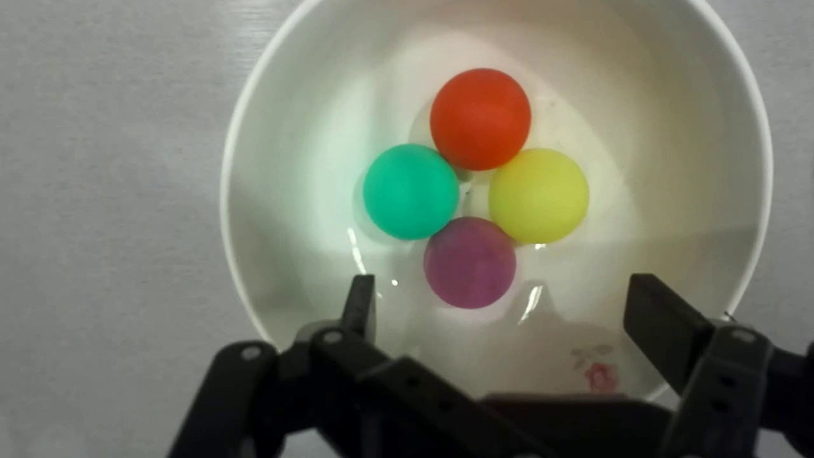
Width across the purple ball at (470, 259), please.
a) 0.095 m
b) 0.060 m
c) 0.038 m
c) 0.038 m
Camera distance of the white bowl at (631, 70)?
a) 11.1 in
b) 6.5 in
b) 6.5 in
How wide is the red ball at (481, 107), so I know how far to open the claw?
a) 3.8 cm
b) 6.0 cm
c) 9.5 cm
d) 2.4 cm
a) 3.8 cm
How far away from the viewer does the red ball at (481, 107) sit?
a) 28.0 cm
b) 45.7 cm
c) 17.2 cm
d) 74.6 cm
c) 17.2 cm
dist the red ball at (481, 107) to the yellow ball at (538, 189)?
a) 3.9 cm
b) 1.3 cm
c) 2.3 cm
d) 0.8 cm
a) 3.9 cm
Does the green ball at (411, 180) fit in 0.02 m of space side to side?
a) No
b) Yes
a) No
